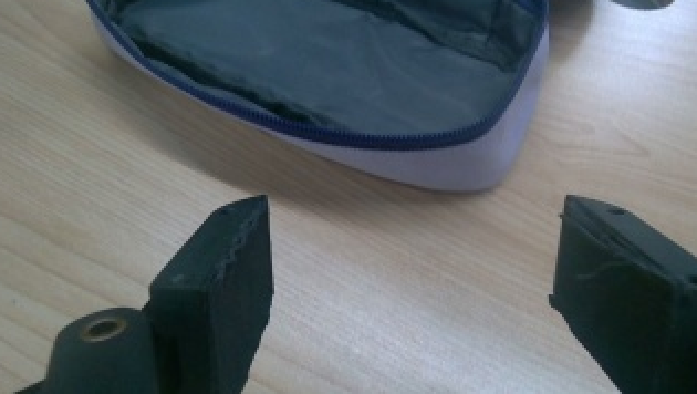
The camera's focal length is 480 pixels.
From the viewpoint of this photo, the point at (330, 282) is 18.2 centimetres away.
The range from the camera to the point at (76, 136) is 22.6 centimetres.
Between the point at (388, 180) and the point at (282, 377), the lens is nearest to the point at (282, 377).
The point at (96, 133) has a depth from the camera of 22.6 centimetres.
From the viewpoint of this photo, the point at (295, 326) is 17.3 centimetres away.
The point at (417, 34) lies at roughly 25.0 centimetres from the camera.
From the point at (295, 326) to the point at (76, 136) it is 13.9 centimetres.
